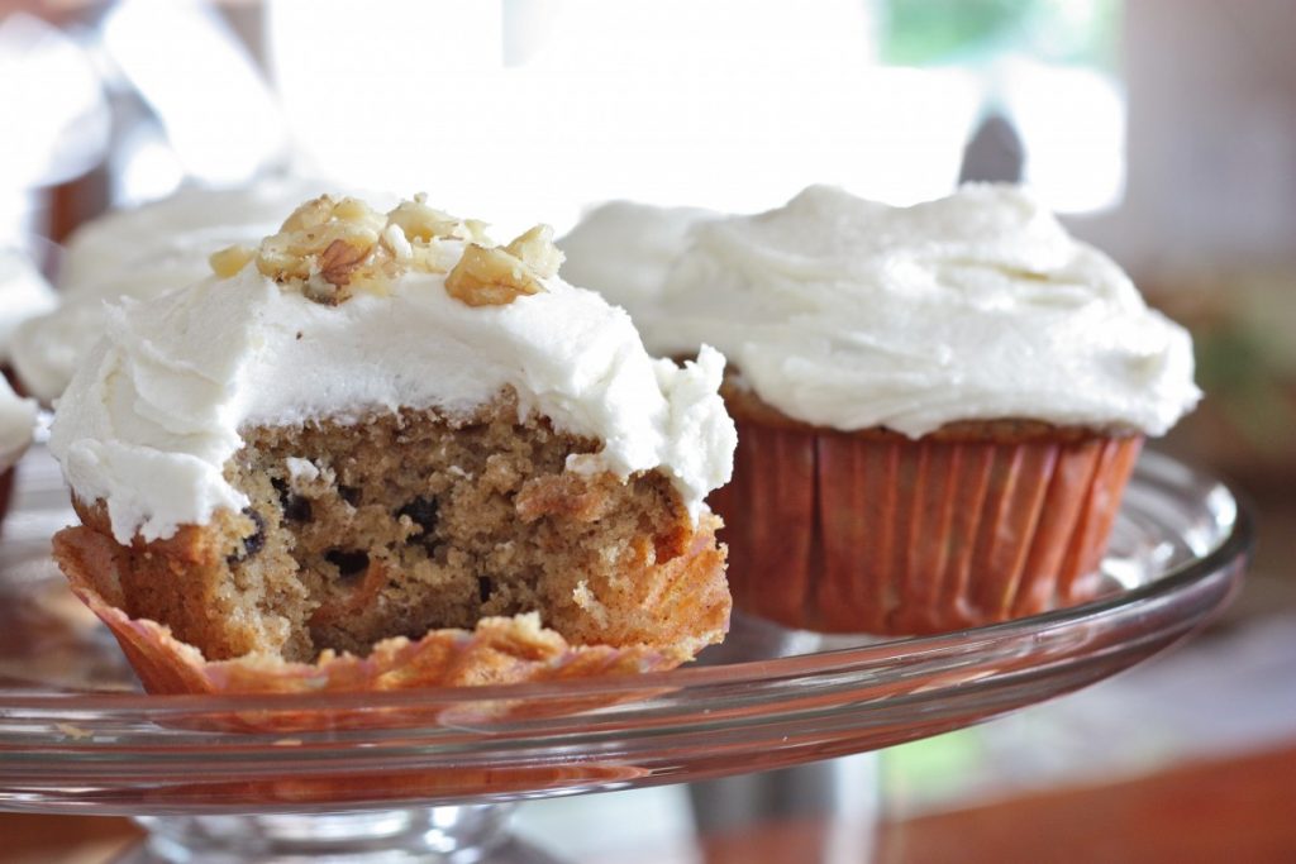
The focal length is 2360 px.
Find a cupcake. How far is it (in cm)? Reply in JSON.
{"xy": [392, 467], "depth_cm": 26.2}
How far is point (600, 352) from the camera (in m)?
0.258
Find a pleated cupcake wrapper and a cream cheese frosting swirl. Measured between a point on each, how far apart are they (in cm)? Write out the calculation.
Pleated cupcake wrapper: pixel (356, 672), depth ≈ 23.7 cm
Cream cheese frosting swirl: pixel (357, 371), depth ≈ 25.7 cm
Offset in the image plane ≈ 3.1 cm
Depth offset = 25.7 − 23.7 = 2.0 cm
Distance = √(offset in the image plane² + depth offset²) = √(3.1² + 2.0²) = 3.7 cm
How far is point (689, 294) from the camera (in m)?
0.333
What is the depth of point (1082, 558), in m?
0.334
